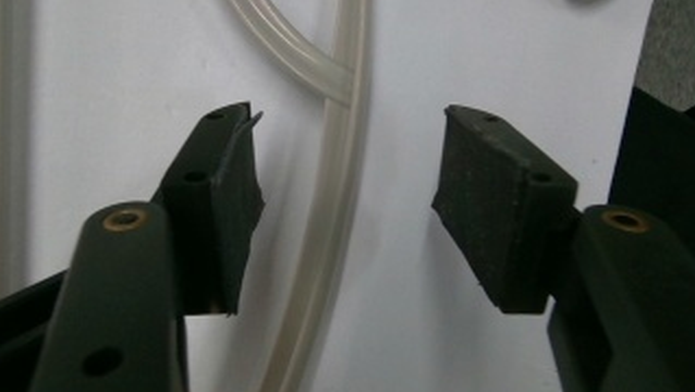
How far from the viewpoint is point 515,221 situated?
8.3 cm

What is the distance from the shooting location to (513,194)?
0.273ft

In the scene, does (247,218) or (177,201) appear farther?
(247,218)

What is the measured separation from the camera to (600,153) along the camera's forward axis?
13.7cm

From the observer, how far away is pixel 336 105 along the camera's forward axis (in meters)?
0.127

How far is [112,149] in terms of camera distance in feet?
0.391

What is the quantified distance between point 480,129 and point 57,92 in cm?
10.6

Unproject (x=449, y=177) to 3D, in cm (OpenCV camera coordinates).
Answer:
(2.3, -0.4, 10.9)

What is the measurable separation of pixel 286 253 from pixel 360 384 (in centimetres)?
3.8

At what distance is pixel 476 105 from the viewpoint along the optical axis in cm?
13.4

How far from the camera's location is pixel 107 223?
0.074 metres

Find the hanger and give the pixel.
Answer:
(340, 197)

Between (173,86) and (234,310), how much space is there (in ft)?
0.222

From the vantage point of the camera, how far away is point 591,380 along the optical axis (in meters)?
0.073

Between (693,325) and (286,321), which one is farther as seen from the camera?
(286,321)

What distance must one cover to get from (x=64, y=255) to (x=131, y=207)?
0.052 metres

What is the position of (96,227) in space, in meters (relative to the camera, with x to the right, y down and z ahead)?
(-0.040, 0.005, 0.073)

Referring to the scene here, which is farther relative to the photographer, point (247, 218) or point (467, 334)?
point (467, 334)
